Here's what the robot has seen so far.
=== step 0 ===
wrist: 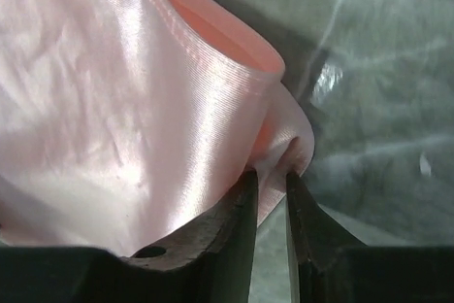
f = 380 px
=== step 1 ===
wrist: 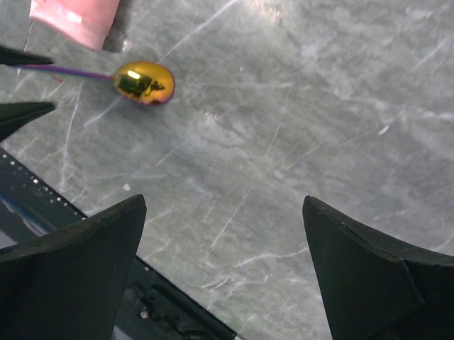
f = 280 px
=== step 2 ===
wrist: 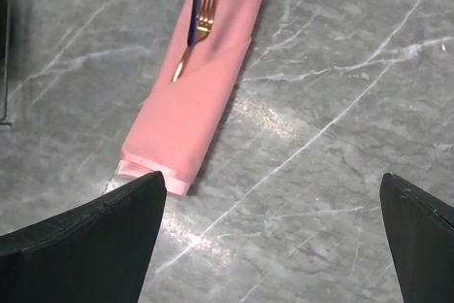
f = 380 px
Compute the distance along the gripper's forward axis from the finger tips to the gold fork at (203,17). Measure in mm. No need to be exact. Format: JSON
{"value_mm": 288}
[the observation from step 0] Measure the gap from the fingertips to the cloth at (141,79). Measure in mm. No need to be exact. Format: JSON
{"value_mm": 69}
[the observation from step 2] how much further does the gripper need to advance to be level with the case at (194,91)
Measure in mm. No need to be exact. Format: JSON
{"value_mm": 215}
